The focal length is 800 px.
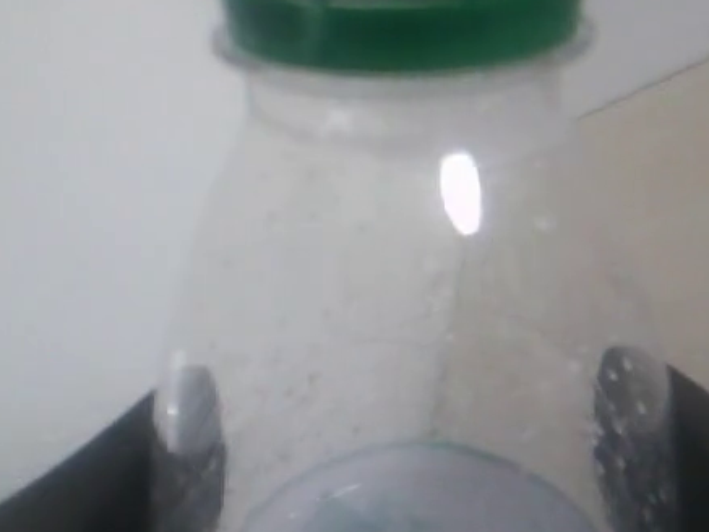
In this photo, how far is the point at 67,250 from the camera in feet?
2.13

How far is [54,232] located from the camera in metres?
0.64

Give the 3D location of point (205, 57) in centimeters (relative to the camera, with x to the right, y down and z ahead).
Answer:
(-11.2, -15.6, 60.1)

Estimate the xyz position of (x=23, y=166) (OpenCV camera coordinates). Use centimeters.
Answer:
(-24.4, -7.4, 60.8)

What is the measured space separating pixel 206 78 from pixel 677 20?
0.34 metres

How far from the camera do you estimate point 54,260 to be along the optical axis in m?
0.65

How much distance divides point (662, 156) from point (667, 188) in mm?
31

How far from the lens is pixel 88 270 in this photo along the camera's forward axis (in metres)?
0.66

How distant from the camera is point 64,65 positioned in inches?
22.64

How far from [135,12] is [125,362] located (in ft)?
0.99

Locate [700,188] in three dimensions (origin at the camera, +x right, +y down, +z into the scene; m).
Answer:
(0.234, -0.052, 0.530)

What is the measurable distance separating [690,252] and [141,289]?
42.9 centimetres

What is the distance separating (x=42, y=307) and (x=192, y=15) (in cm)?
27.0

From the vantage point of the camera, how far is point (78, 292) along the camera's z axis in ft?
2.20

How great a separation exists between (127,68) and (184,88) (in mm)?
43

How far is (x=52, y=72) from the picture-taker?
1.889 ft

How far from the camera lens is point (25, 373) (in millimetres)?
703

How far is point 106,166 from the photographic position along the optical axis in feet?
2.04
